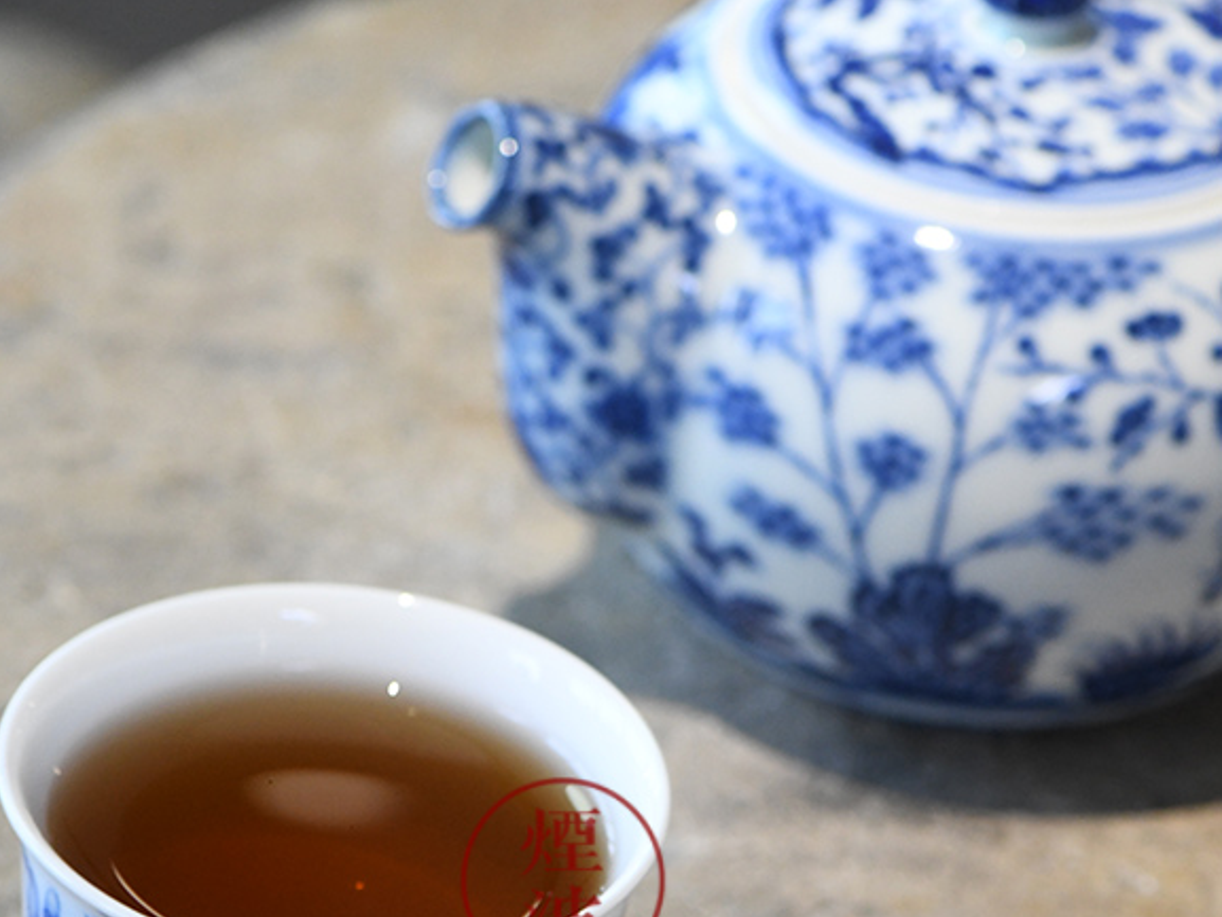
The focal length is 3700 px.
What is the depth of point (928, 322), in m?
0.441
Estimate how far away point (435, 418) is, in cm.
55.2
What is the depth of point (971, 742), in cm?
49.6
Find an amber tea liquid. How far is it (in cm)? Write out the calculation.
Position in the image: (327, 826)
Edges: (51, 801), (604, 850)
Apparent size = sqrt((604 - 51)^2 + (850 - 801)^2) = 555 px
Physical size: about 5.8 cm
Distance from the camera = focal length * physical size / apparent size = 3700 * 5.8 / 555 = 38.7 cm
